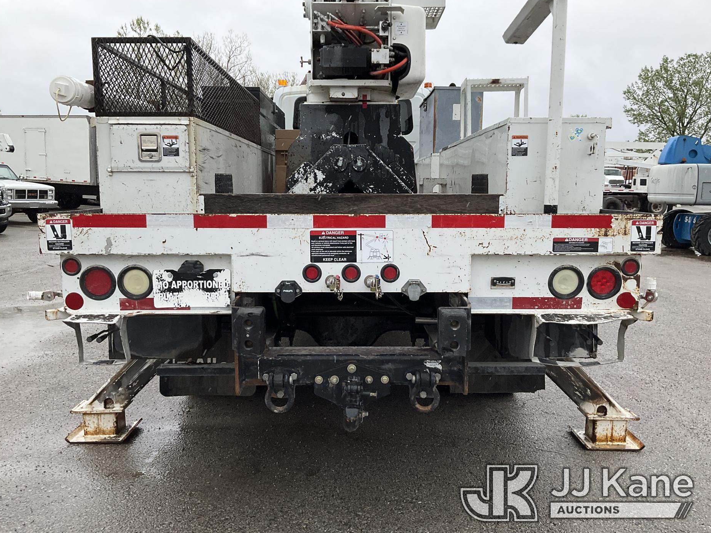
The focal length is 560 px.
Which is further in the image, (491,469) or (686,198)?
(686,198)

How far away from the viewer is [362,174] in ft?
11.1

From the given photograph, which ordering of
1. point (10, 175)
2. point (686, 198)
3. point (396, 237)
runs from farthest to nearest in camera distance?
point (10, 175) > point (686, 198) > point (396, 237)

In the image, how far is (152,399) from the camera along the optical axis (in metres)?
4.28

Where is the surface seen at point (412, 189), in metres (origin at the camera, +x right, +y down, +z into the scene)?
(0.37, -0.51, 3.65)

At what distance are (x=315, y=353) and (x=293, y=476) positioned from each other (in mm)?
865

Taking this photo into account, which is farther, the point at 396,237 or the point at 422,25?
the point at 422,25

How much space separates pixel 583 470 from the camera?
319cm

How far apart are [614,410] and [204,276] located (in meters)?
2.61

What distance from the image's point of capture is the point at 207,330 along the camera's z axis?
10.1 ft

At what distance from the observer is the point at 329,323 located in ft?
11.2

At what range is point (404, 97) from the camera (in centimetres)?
405

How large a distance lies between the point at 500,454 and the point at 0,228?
16038 millimetres

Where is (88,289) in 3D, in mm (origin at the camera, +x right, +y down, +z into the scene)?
(-1354, 117, 2840)

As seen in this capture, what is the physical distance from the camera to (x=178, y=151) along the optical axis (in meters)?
2.76

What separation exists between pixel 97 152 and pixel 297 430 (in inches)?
81.9

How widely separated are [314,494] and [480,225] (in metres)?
1.64

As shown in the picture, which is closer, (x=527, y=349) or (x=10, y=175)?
(x=527, y=349)

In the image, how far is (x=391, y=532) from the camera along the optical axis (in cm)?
261

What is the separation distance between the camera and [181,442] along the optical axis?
3522 millimetres

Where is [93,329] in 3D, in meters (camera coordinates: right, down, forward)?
(-2.58, 0.62, 5.50)

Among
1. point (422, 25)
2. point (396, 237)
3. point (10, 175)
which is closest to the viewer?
point (396, 237)

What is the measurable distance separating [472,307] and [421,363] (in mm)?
415
